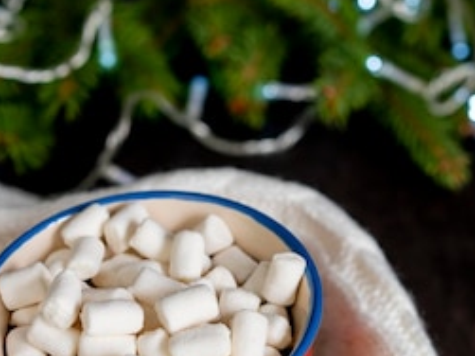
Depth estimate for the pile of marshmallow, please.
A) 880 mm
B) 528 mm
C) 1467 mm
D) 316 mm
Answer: B) 528 mm
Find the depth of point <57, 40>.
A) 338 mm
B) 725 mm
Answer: B) 725 mm
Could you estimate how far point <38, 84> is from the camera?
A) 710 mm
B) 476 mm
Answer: A) 710 mm
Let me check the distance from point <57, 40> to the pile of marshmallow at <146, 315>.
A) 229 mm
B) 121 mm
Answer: A) 229 mm
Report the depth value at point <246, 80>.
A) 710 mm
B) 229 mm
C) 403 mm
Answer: A) 710 mm
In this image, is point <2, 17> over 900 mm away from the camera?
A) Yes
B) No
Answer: B) No
